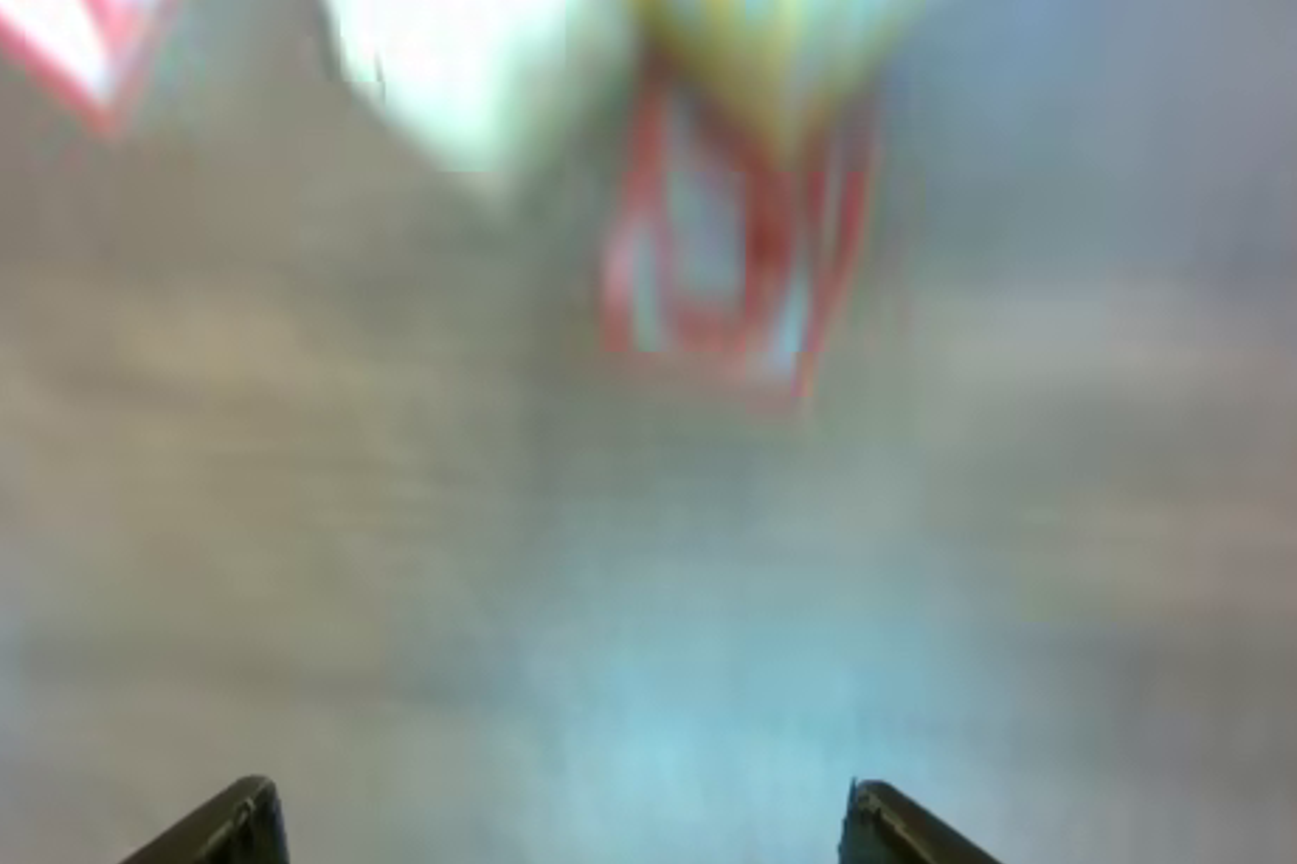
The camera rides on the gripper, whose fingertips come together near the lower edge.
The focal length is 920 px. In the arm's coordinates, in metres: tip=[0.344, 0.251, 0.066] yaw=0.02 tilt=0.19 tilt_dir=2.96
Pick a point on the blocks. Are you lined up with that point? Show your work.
Blocks: at (735, 232)
Spot straight below the gripper: (634, 536)
Offset right in the image ≈ 0.013 m
Offset up in the image ≈ 0.053 m
Image right, in the arm's axes = (cos(yaw), sin(yaw)) = (cos(0.02), sin(0.02)) = (1.000, 0.020)
Image up, in the arm's axes = (-sin(yaw), cos(yaw)) = (-0.020, 1.000)
Move = offset right × image right + offset up × image up = 0.013 × (1.000, 0.020) + 0.053 × (-0.020, 1.000) = (0.012, 0.053) m
Target = tip + move = (0.344, 0.251) + (0.012, 0.053) = (0.356, 0.304) m
Distance to move = √(0.012² + 0.053²) = 0.054 m
Lined up (within 0.02 m)? 0.054 ≥ 0.02, so no
